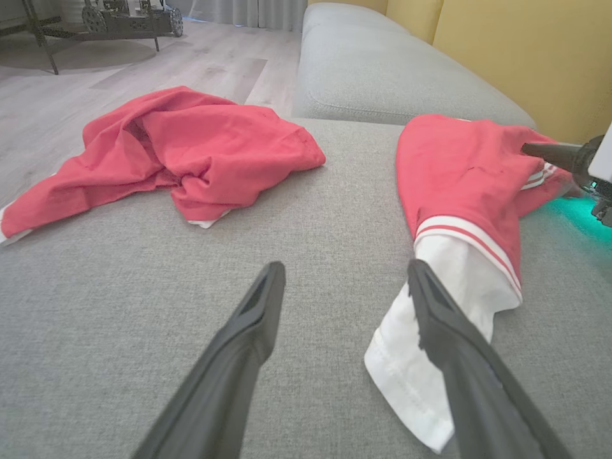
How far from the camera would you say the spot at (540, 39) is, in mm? 659 mm
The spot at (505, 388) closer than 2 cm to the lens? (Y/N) N
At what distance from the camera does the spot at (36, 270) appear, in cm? 22.5 cm
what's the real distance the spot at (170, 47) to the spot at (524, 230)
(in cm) 231.1 cm
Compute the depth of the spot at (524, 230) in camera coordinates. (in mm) 254 mm
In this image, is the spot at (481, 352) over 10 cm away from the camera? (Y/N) N
